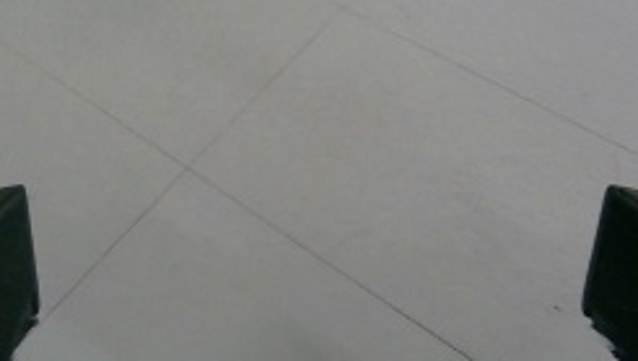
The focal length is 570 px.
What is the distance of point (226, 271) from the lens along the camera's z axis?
164 millimetres

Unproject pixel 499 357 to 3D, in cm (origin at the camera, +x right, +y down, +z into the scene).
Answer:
(4.8, 4.8, 16.0)

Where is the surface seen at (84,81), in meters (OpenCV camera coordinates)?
(-0.084, -0.035, 0.194)

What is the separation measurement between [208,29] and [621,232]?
16.3cm

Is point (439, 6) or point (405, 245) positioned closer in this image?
point (405, 245)

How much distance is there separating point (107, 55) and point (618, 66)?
0.189m

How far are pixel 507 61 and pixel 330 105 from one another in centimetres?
7.0

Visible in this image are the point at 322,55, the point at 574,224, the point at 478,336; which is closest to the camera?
the point at 478,336

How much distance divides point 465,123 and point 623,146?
0.053 metres

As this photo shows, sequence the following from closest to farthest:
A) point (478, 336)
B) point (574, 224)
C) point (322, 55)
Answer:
point (478, 336) → point (574, 224) → point (322, 55)

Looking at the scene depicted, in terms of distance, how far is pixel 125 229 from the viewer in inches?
6.59

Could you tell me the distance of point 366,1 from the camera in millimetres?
226

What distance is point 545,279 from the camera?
17.3 centimetres

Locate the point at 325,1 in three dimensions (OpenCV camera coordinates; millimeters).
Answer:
(2, -71, 224)

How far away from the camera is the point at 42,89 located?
19.1 centimetres

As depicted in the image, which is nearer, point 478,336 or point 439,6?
point 478,336

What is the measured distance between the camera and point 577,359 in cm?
16.2

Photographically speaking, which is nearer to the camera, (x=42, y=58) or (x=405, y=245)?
(x=405, y=245)

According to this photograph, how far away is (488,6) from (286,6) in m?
0.080

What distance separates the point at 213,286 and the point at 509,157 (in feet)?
0.347

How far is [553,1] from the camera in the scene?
0.235 m

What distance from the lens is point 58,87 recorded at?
0.192 meters

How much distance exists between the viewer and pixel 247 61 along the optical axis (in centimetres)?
20.5
